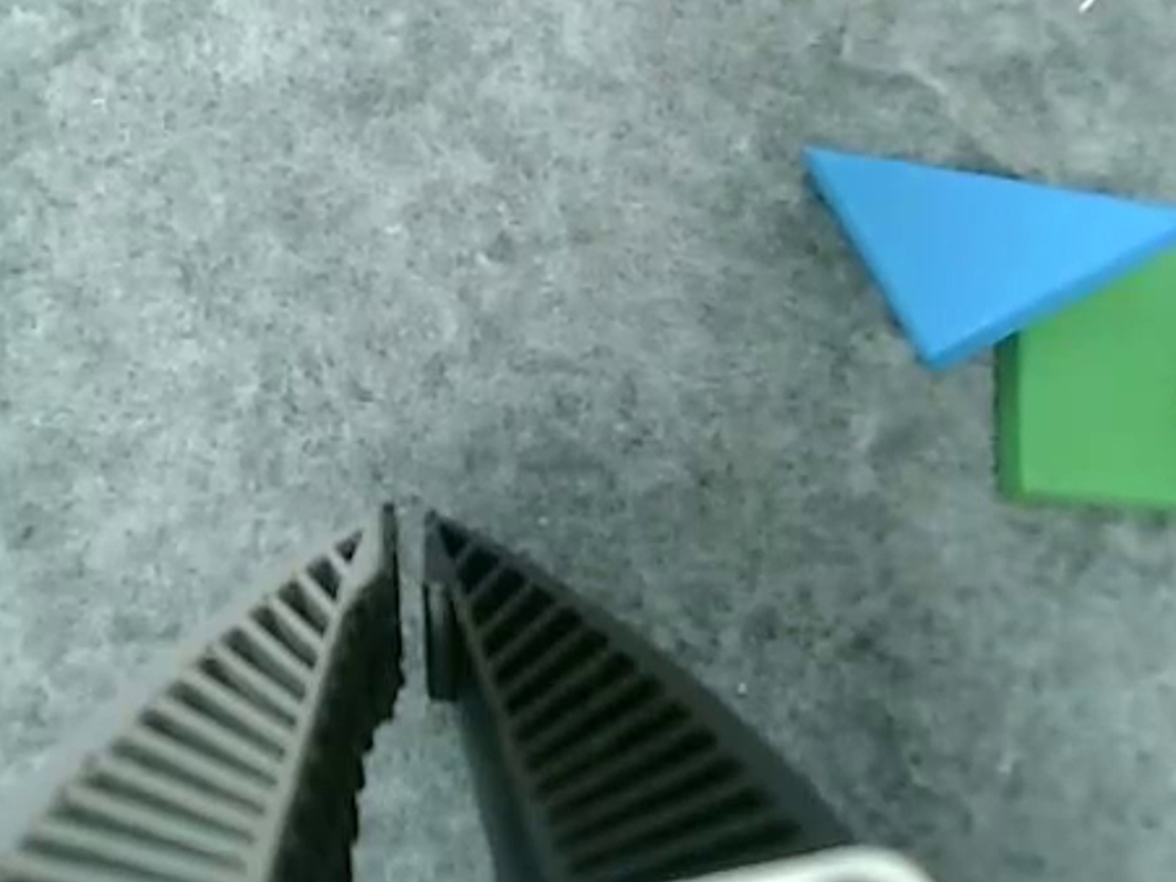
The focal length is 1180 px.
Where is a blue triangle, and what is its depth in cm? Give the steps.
Position in the image: (989, 249)
Opposite edges: (981, 347), (1009, 177)
Size in pixels = sqrt((1009 - 981)**2 + (347 - 177)**2) = 172 px
Real size ~ 2.0 cm
Distance from the camera = focal length * real size / size in pixels = 1180 * 2.0 / 172 = 13.7 cm
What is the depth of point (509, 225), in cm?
15.0
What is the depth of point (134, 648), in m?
0.139
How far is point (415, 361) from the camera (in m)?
0.147
